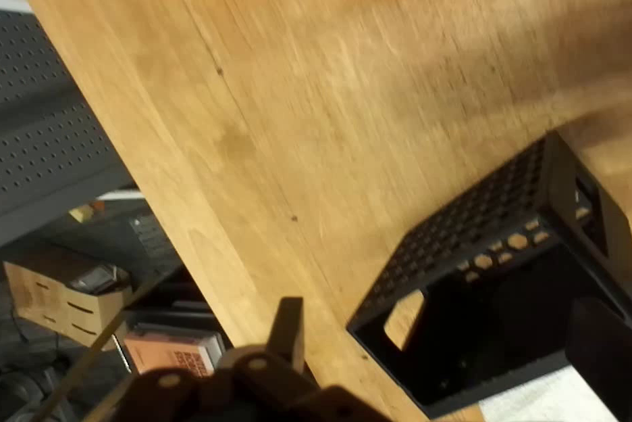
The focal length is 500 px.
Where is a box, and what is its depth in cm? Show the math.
Position in the image: (73, 312)
Edges: (46, 327), (78, 253)
Size in the image = √((78 − 46)² + (327 − 253)²) = 81 px
Physical size ≈ 34.7 cm
Depth = focal length × physical size / size in the image = 500 × 34.7 / 81 = 214.2 cm
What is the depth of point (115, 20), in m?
0.418
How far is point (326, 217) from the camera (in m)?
0.426
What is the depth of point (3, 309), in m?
2.600
